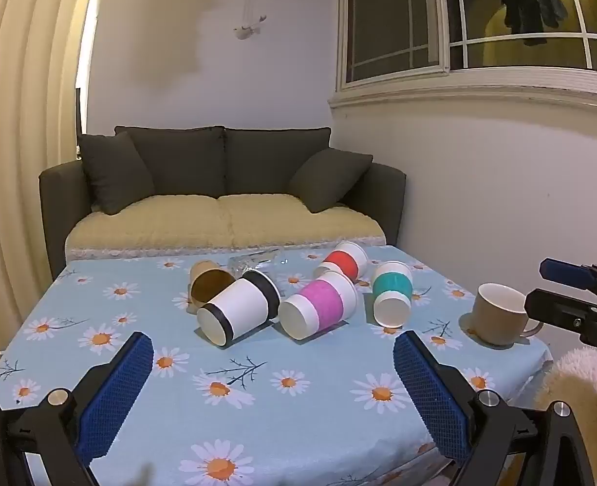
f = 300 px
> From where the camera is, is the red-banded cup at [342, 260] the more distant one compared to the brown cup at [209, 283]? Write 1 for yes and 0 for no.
1
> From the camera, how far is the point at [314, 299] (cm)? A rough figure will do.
About 37 centimetres.
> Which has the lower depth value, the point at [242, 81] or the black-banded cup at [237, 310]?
The black-banded cup at [237, 310].
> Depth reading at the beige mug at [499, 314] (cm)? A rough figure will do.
About 34 centimetres.
